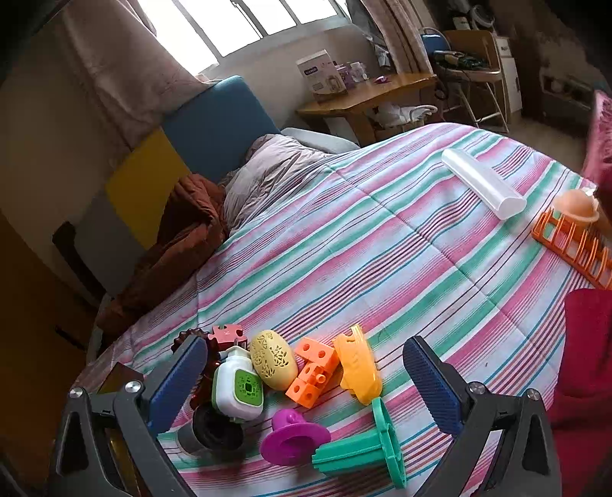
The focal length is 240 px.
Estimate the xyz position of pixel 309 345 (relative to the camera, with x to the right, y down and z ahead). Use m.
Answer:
(0.005, 0.074, 0.215)

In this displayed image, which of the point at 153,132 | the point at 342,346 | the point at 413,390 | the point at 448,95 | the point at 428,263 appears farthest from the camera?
the point at 448,95

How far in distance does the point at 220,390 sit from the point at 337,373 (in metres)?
0.110

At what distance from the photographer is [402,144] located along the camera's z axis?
39.2 centimetres

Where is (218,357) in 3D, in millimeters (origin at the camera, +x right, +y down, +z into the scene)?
(-99, 104, 246)

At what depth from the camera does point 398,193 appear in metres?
0.312

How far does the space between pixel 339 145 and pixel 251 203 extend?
10.49 inches

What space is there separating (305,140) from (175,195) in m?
0.424

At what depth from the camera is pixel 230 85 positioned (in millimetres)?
686

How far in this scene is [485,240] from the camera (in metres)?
0.202

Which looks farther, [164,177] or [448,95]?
[448,95]

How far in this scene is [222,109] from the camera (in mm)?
719

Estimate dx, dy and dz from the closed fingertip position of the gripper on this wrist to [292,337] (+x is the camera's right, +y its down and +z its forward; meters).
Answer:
(-0.014, 0.041, 0.122)

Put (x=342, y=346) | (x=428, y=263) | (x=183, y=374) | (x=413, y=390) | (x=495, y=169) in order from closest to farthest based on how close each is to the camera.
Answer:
(x=183, y=374)
(x=413, y=390)
(x=342, y=346)
(x=428, y=263)
(x=495, y=169)

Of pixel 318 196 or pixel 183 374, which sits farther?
pixel 318 196

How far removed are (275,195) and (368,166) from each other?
203 millimetres

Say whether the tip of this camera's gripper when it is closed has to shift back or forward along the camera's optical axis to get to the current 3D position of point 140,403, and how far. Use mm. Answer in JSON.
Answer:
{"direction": "back", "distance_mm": 74}

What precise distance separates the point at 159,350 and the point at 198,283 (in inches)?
5.81

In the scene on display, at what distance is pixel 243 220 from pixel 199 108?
0.586 meters

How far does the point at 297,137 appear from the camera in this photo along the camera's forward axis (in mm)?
721

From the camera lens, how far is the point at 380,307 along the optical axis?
0.738 ft

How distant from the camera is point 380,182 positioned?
0.345 m

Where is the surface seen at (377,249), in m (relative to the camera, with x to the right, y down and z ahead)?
(0.087, -0.022, 0.270)

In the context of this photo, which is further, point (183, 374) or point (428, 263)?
point (428, 263)

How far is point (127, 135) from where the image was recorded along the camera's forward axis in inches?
27.62

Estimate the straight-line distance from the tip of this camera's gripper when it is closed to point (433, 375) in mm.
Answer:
74

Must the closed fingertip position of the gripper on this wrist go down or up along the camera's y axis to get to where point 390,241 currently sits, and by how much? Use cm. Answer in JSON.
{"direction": "up", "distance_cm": 6.8}
